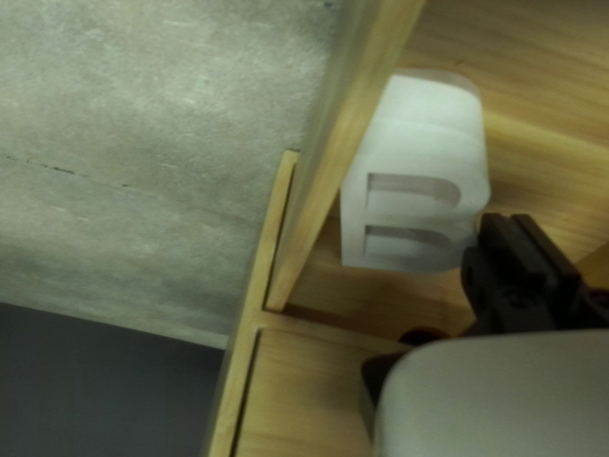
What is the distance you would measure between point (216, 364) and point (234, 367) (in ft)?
1.365

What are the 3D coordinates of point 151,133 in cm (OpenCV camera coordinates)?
(-7.2, -4.5, 21.7)

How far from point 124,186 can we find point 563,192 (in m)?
0.223

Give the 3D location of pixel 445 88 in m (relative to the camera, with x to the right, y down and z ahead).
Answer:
(0.043, -0.042, 0.136)

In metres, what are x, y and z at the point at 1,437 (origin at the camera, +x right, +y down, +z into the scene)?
(-0.316, 0.218, 0.481)

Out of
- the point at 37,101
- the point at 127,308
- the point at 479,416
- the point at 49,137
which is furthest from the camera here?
the point at 127,308

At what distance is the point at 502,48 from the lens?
0.448 feet

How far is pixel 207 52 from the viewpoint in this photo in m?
0.171

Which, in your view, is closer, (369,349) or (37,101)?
(369,349)

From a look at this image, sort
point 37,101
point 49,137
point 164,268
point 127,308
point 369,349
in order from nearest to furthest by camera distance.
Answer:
1. point 369,349
2. point 37,101
3. point 49,137
4. point 164,268
5. point 127,308

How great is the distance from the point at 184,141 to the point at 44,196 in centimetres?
12.7

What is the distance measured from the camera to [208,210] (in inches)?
10.55

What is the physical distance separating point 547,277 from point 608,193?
0.090 metres

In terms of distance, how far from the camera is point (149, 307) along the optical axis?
17.37 inches

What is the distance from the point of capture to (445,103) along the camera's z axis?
0.134m

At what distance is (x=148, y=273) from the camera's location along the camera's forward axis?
14.54 inches

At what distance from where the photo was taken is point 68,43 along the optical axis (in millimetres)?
178

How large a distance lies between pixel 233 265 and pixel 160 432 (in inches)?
11.38

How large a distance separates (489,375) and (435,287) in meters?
0.141

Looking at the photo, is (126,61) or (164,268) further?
(164,268)

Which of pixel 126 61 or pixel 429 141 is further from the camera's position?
pixel 126 61

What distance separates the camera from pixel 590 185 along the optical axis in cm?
17.8

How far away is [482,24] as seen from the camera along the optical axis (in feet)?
0.431
